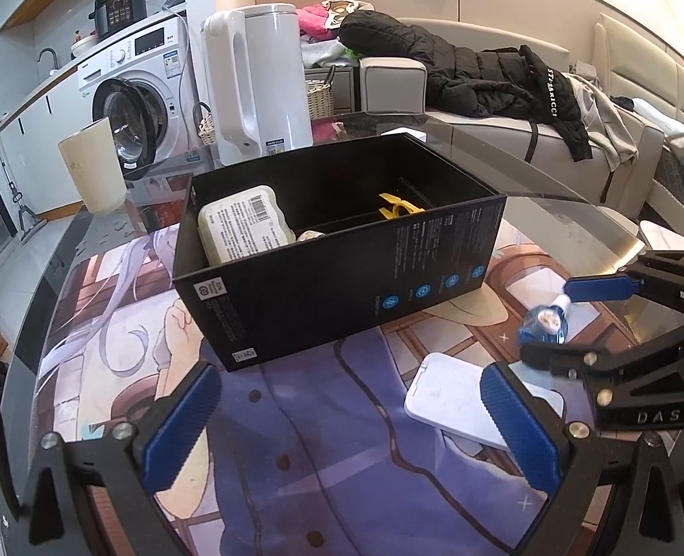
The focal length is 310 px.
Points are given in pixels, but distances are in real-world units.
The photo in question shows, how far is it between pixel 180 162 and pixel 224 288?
0.437 meters

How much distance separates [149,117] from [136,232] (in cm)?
94.4

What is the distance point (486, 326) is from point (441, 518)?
0.118m

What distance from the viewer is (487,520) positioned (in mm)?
96

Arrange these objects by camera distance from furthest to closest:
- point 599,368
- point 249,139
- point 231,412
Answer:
point 249,139 → point 231,412 → point 599,368

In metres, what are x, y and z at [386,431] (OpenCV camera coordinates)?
(0.021, 0.075, 0.137)

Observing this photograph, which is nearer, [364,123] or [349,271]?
[349,271]

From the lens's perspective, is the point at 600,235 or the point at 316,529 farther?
the point at 600,235

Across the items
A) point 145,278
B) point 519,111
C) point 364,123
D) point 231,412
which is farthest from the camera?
point 519,111

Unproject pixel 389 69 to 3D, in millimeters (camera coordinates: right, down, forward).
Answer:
(129, -586, 723)

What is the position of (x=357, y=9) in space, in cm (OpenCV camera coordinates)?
(5.7, -118.7, 98.5)

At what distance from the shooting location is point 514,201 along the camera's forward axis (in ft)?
0.963

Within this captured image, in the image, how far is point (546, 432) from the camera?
0.198 ft

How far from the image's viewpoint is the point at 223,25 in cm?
22.0

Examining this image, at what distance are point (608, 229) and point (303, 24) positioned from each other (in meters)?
1.269

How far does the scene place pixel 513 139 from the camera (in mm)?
830

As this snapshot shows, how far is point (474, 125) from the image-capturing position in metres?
0.820

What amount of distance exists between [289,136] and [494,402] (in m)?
0.392

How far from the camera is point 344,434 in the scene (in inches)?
5.41

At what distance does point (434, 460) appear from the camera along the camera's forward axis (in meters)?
0.123

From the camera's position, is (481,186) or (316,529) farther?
(481,186)

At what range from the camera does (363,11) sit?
81.3 cm

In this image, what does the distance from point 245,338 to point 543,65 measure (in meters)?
1.291
